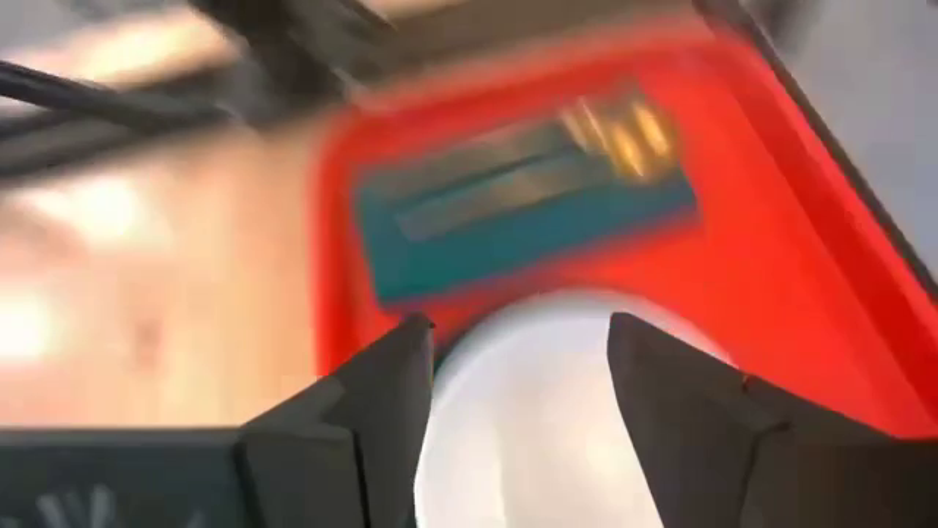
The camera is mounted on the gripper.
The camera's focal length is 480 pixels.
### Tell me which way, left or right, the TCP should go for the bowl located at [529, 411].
Right, as far as I can tell.

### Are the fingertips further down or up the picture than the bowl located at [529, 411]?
In the picture, the fingertips appear further up.

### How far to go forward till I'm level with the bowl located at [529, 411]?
The bowl located at [529, 411] is 4.5 in ahead.

